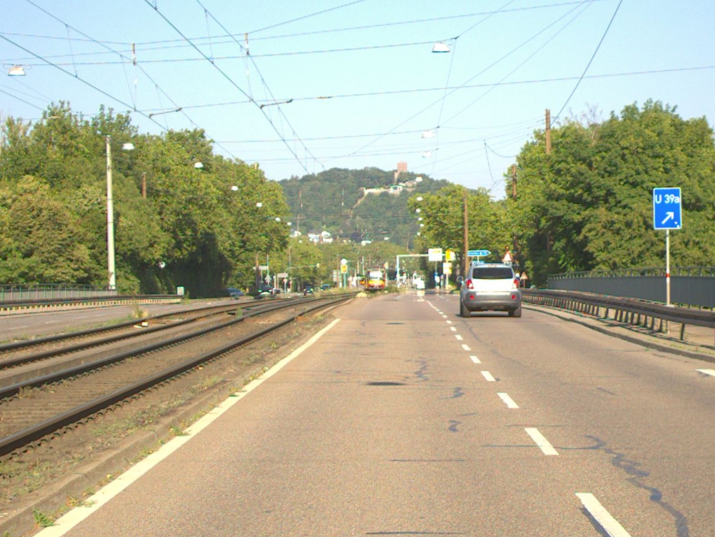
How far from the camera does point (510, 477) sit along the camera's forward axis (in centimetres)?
1536

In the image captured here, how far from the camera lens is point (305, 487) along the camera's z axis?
1459cm

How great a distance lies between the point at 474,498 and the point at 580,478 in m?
1.61

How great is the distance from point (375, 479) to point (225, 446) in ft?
10.4

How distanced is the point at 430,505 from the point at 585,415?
8.11 metres

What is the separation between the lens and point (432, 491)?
14.4m

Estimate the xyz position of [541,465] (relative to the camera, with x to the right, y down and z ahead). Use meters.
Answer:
(1.47, 1.55, 16.24)

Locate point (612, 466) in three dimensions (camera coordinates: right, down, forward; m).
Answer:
(2.02, 1.55, 16.19)

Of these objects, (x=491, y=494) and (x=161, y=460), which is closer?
(x=491, y=494)

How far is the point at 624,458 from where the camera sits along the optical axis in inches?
664

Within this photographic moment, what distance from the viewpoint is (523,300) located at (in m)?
62.6

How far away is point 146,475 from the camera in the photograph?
50.7 ft

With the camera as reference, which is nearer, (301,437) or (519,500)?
(519,500)

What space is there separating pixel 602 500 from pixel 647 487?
100 cm

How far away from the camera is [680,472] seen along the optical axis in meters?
15.6

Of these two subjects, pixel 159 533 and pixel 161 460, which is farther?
pixel 161 460

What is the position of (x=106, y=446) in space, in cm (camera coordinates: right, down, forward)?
(-204, 144, 1673)

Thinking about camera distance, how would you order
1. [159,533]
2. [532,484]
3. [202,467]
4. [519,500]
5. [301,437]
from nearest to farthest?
[159,533], [519,500], [532,484], [202,467], [301,437]

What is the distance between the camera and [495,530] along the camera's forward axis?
1220cm

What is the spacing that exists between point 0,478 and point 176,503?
6.72ft

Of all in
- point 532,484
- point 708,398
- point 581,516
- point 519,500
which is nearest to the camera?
point 581,516

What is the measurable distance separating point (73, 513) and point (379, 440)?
6149 millimetres

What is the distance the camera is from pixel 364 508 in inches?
524
